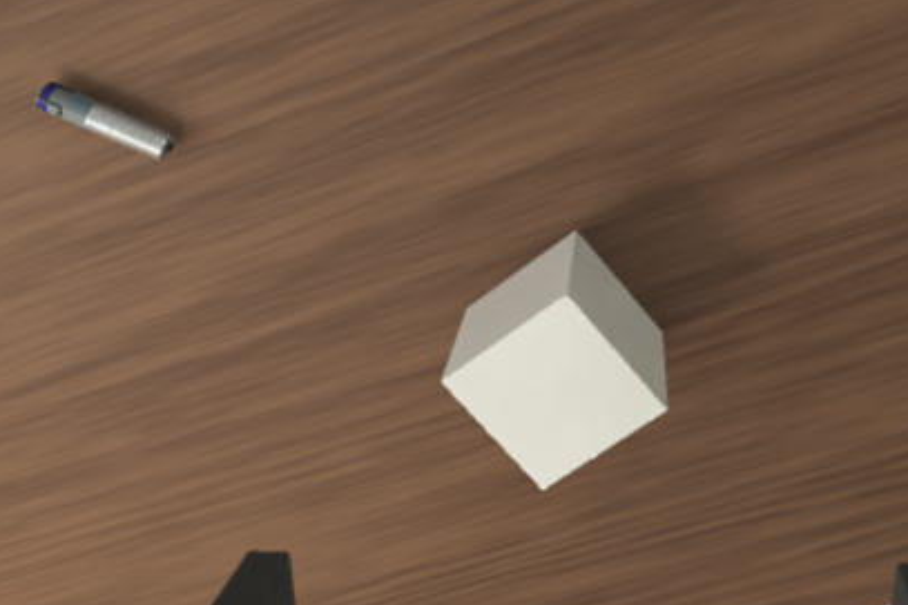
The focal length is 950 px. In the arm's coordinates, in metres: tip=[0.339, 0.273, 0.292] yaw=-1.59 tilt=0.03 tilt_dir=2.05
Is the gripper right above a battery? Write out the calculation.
Battery: at (105, 121)
Going straight down, the gripper lands at: (612, 181)
Offset right in the image ~ -0.174 m
Offset up in the image ~ 0.020 m
Image right, in the arm's axes = (cos(yaw), sin(yaw)) = (cos(-1.59), sin(-1.59)) = (-0.019, -1.000)
Image up, in the arm's axes = (-sin(yaw), cos(yaw)) = (1.000, -0.019)
Move = offset right * image right + offset up * image up = -0.174 * (-0.019, -1.000) + 0.020 * (1.000, -0.019) = (0.023, 0.174) m
Target = tip + move = (0.339, 0.273) + (0.023, 0.174) = (0.362, 0.447) m
Length of the move = sqrt(0.023**2 + 0.174**2) = 0.176 m
Lined up (within 0.02 m)? 0.176 >= 0.02, so no
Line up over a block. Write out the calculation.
Block: at (558, 362)
Going straight down, the gripper lands at: (612, 181)
Offset right in the image ~ -0.015 m
Offset up in the image ~ -0.043 m
Image right, in the arm's axes = (cos(yaw), sin(yaw)) = (cos(-1.59), sin(-1.59)) = (-0.019, -1.000)
Image up, in the arm's axes = (-sin(yaw), cos(yaw)) = (1.000, -0.019)
Move = offset right * image right + offset up * image up = -0.015 * (-0.019, -1.000) + (-0.043) * (1.000, -0.019) = (-0.043, 0.016) m
Target = tip + move = (0.339, 0.273) + (-0.043, 0.016) = (0.296, 0.289) m
Length of the move = sqrt((-0.043)**2 + 0.016**2) = 0.046 m
Already lined up (within 0.02 m)? 0.046 >= 0.02, so no
